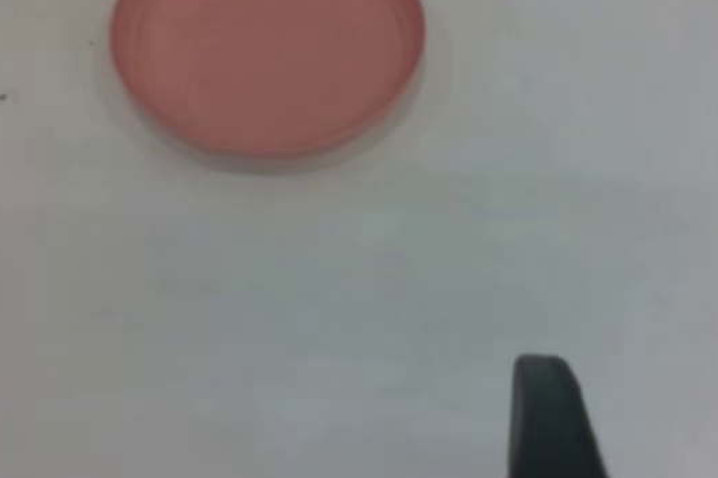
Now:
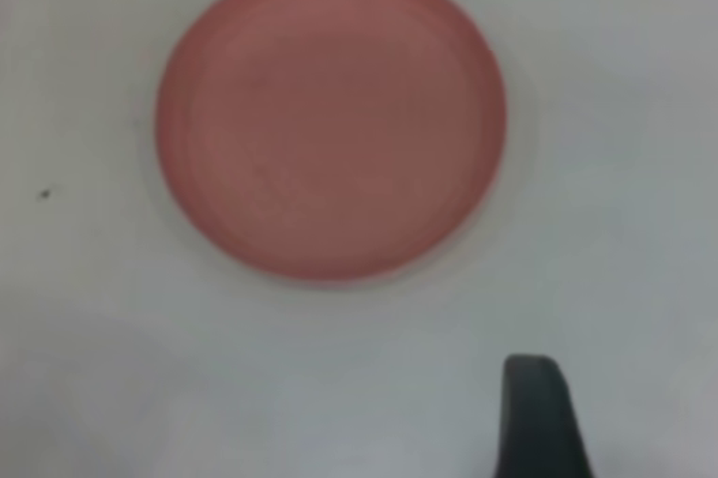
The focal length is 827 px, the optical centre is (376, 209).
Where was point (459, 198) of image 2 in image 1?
[384, 100]
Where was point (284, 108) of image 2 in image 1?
[229, 33]
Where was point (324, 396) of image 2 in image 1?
[259, 256]
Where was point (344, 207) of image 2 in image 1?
[281, 107]
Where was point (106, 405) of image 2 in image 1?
[50, 262]
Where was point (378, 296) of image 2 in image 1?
[310, 178]
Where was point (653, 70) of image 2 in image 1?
[546, 17]
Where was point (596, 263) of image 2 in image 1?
[502, 154]
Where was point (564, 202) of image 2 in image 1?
[475, 109]
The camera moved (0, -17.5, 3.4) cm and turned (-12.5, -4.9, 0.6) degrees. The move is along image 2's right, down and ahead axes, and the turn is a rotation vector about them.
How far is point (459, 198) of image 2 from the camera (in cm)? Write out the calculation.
Match in image 1: (384, 100)
Lens distortion: small
Without the rotation = (384, 100) rotated by (12.5, 4.9, -0.6) degrees = (455, -94)
Parallax in y = -94 - 198 = -292 px
Pixels from centre = -94 - 209 = -303 px
Depth = (focal length * move down - pixels from centre * move ahead) / parallax = (827 * (-17.5) - (-303) * 3.4) / (-292) = (-14472.5 - (-1030.2)) / (-292) = -13442.3 / (-292) = 46.0 cm
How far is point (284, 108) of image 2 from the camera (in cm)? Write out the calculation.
Match in image 1: (229, 33)
Lens distortion: small
Without the rotation = (229, 33) rotated by (12.5, 4.9, -0.6) degrees = (290, -163)
Parallax in y = -163 - 108 = -271 px
Pixels from centre = -163 - 209 = -372 px
Depth = (focal length * move down - pixels from centre * move ahead) / parallax = (827 * (-17.5) - (-372) * 3.4) / (-271) = (-14472.5 - (-1264.8)) / (-271) = -13207.7 / (-271) = 48.7 cm
